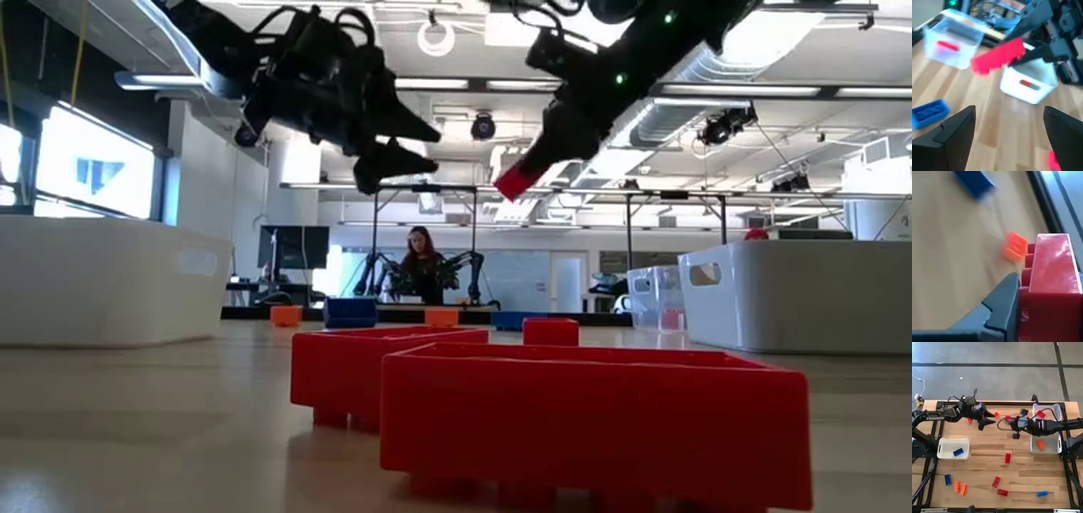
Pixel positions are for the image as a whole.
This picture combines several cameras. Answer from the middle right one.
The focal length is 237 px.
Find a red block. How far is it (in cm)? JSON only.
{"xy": [1050, 268], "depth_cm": 9.9}
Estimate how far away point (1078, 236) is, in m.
1.995
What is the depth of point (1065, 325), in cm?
8.3
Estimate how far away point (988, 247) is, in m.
0.335
